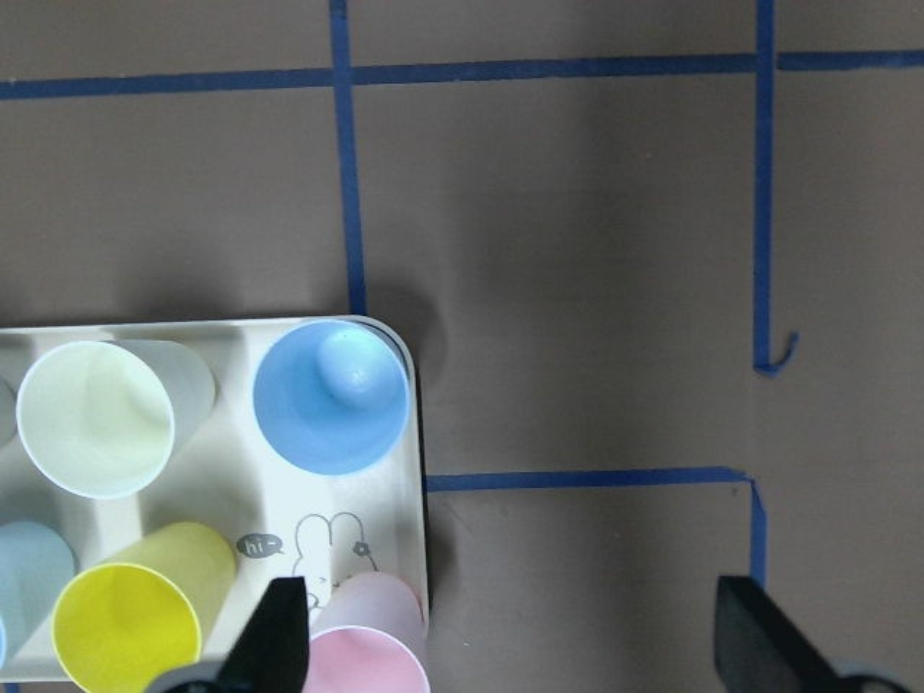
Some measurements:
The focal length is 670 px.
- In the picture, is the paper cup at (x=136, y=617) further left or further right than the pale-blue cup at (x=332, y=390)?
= left
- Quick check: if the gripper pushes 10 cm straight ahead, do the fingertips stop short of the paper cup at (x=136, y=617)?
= yes
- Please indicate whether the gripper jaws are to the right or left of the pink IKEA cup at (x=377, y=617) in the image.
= right
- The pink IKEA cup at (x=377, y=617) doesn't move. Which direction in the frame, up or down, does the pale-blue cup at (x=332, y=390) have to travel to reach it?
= down
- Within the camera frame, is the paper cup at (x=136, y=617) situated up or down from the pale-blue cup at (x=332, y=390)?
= down
